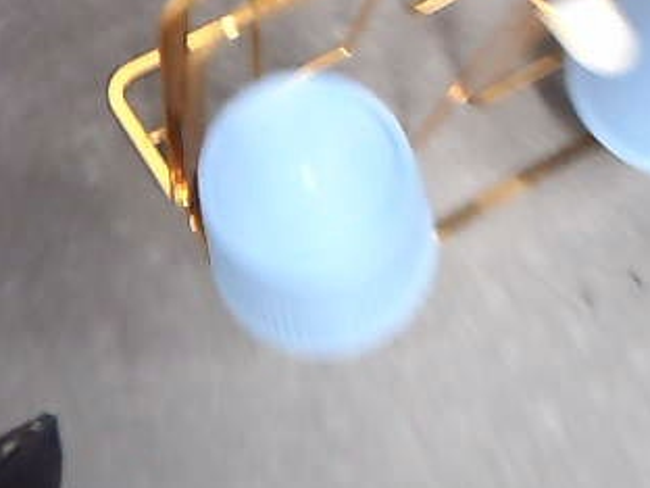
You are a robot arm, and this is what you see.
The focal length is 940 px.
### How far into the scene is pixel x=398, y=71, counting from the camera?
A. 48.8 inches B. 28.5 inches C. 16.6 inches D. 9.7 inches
C

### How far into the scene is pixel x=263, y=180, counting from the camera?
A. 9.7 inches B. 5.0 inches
A

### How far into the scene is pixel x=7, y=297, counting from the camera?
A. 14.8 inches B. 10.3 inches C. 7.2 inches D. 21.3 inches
A

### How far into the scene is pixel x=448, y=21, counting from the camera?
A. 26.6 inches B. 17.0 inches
B

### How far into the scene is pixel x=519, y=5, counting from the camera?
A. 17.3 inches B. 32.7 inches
A

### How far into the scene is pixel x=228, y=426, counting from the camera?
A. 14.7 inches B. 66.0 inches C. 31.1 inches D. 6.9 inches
A

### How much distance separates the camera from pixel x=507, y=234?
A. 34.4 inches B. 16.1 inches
B

